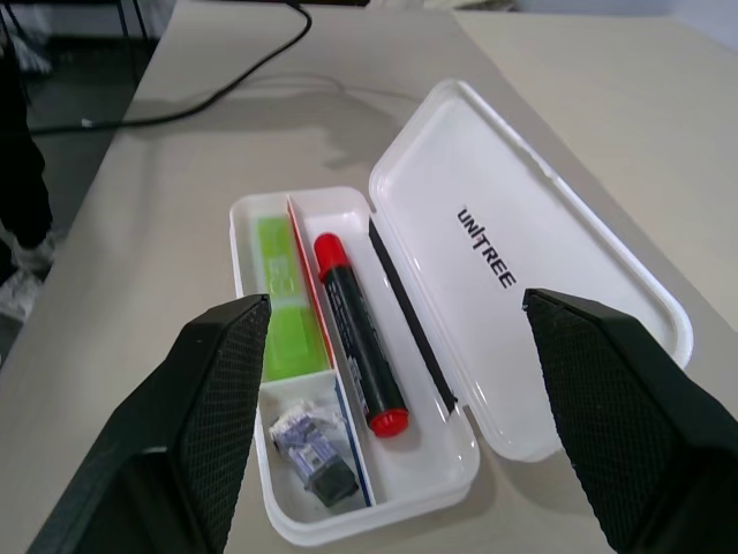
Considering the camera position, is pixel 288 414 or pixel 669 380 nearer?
pixel 669 380

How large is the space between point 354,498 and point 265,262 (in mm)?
127

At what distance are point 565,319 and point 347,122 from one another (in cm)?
33.3

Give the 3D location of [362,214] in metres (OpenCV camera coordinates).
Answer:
(0.000, -0.040, 0.297)

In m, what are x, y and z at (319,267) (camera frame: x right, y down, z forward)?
(-0.024, -0.005, 0.256)

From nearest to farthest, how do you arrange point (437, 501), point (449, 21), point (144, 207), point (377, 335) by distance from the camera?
point (437, 501)
point (377, 335)
point (144, 207)
point (449, 21)

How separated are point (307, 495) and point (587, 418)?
0.454 feet

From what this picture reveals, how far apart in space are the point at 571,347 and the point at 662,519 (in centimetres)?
3.0

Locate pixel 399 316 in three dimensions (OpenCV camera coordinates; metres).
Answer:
(0.020, 0.022, 0.249)

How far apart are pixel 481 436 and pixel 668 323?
0.307 feet

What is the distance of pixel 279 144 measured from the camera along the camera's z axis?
14.02 inches

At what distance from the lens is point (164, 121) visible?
366 millimetres

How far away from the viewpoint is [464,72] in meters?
0.483

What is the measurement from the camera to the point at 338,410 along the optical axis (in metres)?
0.207

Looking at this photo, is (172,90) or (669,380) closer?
(669,380)

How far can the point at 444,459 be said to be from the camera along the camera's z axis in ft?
0.636

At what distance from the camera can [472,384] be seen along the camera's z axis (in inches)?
7.97

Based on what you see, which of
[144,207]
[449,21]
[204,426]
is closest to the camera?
[204,426]

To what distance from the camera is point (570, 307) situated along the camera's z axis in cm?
8.7

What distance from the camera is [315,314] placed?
0.228 metres

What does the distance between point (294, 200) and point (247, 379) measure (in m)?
0.214

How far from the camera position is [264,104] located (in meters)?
0.396

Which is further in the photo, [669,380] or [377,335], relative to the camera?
[377,335]
